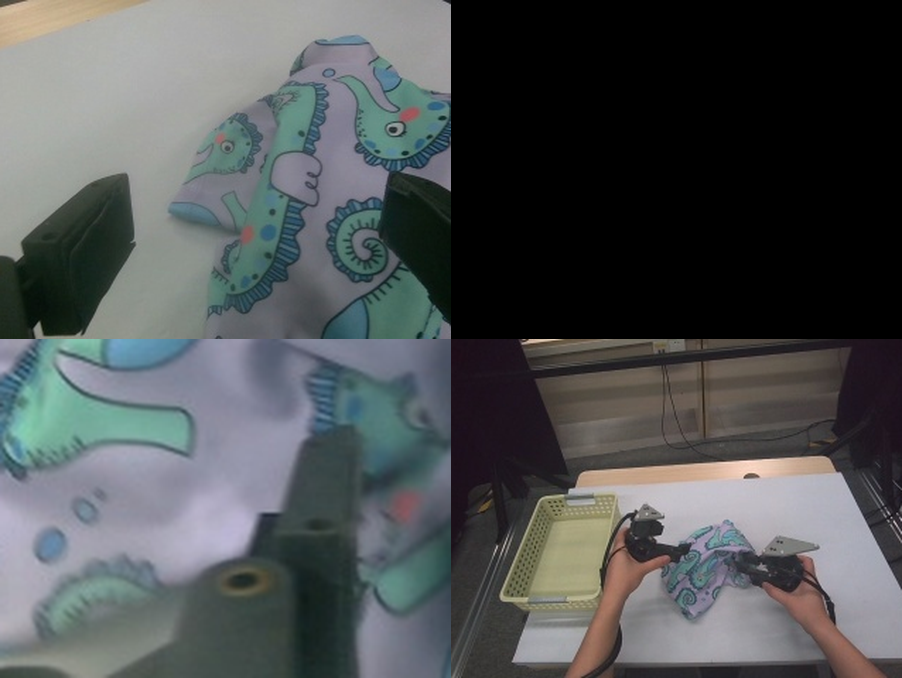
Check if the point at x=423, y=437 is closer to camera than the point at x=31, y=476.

Yes.

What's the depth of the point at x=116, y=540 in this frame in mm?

The estimated depth of the point at x=116, y=540 from the camera is 150 mm.

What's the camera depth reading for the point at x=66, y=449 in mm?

The distance from the camera to the point at x=66, y=449 comes out to 147 mm.

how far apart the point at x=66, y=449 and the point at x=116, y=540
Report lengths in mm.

A string stretched from the point at x=66, y=449 to the point at x=116, y=540 would measure 22 mm.

